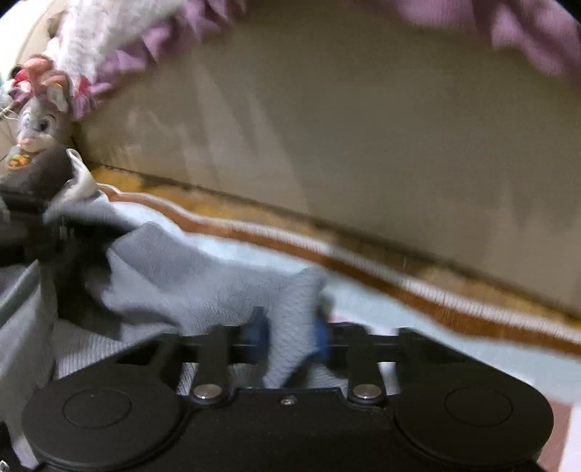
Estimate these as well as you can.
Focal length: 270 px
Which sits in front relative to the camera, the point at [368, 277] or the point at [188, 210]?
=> the point at [368, 277]
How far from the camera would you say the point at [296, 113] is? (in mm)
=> 185 millimeters
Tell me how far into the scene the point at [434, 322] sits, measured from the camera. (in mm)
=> 157 millimeters
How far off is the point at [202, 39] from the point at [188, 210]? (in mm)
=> 201 millimeters
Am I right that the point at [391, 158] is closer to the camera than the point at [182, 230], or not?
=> yes
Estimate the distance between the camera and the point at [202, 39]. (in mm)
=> 171 millimeters
